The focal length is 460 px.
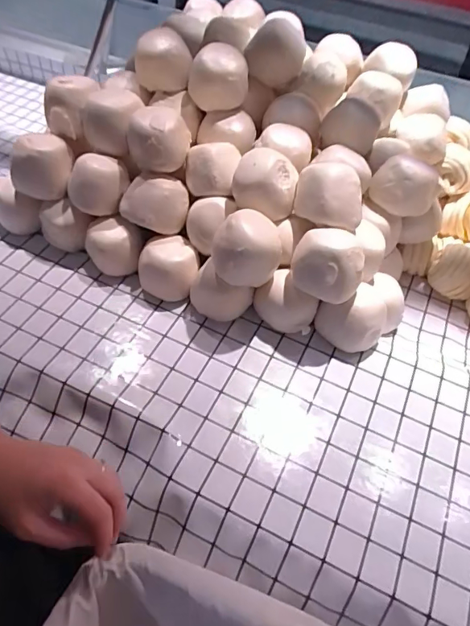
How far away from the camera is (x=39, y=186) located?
0.705 m

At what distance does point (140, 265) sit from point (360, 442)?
379 mm

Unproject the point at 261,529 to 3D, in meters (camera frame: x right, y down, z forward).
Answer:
(0.028, 0.228, 0.486)

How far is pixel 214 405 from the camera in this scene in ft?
1.898

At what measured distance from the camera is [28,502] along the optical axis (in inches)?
14.78

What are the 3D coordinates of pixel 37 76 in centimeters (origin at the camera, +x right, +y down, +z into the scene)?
(-59.4, -71.2, 139.1)

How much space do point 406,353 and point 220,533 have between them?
35.5cm

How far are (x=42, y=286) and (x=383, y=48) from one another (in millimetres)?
659

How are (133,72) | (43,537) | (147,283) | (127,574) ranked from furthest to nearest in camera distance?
(133,72), (147,283), (127,574), (43,537)

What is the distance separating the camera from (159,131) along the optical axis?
2.043 feet

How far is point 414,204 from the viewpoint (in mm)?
662

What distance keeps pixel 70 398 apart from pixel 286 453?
0.918ft

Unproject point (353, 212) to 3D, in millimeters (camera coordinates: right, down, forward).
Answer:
(151, -128, 590)

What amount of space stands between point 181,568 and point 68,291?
429mm

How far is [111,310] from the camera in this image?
26.46 inches

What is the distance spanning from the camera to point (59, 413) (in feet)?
1.936

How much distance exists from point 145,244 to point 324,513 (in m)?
0.429

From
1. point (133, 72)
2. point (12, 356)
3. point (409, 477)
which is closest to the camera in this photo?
point (409, 477)

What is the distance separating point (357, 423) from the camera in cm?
57.1

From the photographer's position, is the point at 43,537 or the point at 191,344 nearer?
the point at 43,537

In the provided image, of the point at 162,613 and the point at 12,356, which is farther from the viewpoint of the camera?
the point at 12,356

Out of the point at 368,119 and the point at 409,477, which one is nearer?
the point at 409,477

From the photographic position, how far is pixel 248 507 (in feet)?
1.634
